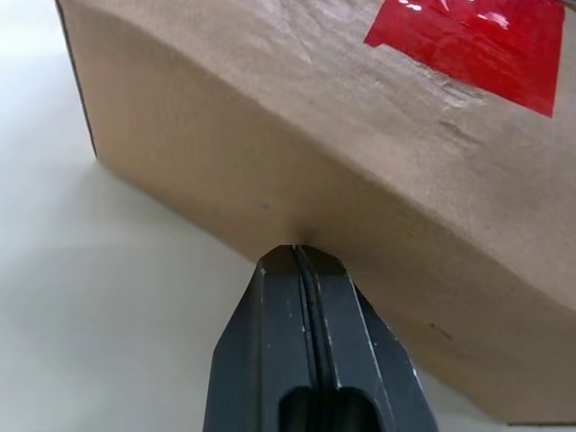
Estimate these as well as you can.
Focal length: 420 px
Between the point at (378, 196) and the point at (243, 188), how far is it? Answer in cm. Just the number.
3.1
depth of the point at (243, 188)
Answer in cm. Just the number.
9.2
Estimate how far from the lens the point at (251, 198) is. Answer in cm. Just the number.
9.3
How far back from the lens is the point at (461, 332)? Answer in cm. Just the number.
9.1
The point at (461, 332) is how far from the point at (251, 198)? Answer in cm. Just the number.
5.5
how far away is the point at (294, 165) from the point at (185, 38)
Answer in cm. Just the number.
3.2
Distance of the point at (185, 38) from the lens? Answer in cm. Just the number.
8.0
